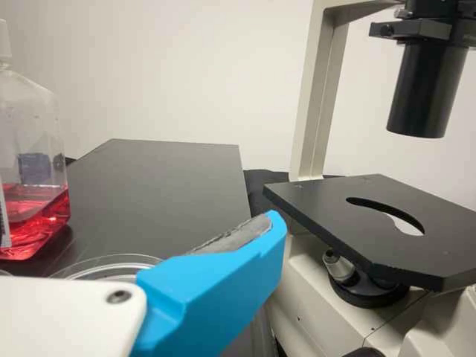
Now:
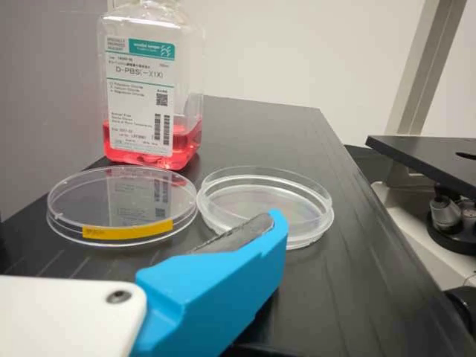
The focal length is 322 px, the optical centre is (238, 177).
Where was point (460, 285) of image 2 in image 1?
[359, 347]
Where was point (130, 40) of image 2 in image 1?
out of view
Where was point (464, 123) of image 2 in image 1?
[383, 144]
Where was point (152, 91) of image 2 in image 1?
out of view
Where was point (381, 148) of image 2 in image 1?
[275, 200]
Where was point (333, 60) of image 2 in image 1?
[257, 92]
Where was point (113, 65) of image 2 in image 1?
out of view
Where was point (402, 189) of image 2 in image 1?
[306, 235]
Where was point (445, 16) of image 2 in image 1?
[328, 62]
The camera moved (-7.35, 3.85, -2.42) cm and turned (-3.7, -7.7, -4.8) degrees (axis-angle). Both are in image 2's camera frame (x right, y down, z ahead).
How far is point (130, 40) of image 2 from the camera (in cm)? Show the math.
In image 1: out of view, so can't triangulate
Depth by eye ≈ 25.0 cm
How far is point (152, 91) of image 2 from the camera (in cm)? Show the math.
In image 1: out of view, so can't triangulate
Depth by eye ≈ 26.3 cm
